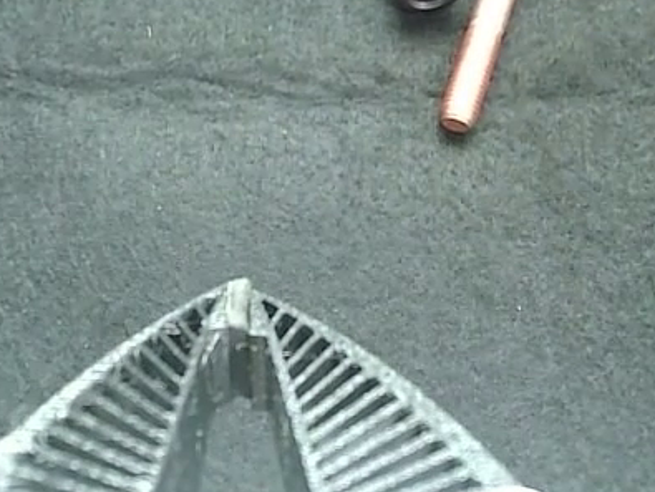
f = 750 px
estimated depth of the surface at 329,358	10.8 cm
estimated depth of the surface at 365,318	17.7 cm
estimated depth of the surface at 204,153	18.8 cm
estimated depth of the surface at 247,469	16.5 cm
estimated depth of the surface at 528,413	17.2 cm
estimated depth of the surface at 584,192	19.0 cm
